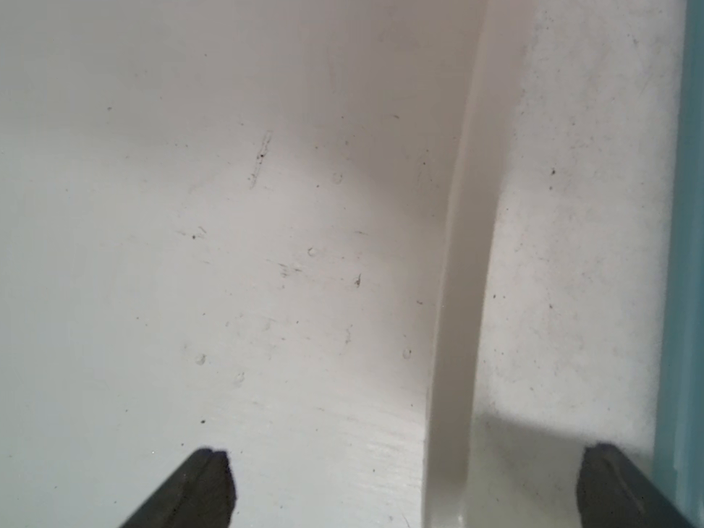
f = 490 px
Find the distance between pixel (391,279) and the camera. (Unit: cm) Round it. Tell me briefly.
Roughly 18 cm from the viewpoint.
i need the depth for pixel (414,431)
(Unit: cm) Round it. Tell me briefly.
19 cm, roughly.
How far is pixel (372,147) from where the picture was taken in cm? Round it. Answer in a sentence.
Pixel (372,147) sits about 17 cm away.
